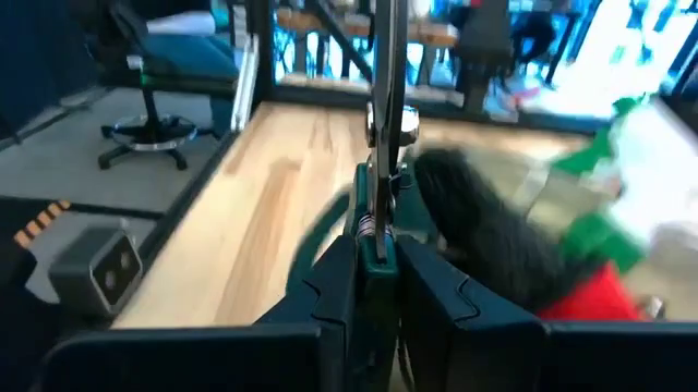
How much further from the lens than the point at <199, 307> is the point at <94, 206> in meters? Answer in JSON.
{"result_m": 1.311}
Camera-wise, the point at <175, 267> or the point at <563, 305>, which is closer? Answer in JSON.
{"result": "point at <563, 305>"}
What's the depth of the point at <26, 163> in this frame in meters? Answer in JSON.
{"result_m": 1.790}
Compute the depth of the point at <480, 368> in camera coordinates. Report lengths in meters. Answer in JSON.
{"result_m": 0.054}
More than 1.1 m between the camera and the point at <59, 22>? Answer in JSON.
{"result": true}
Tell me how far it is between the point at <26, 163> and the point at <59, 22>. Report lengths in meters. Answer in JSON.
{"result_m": 1.065}
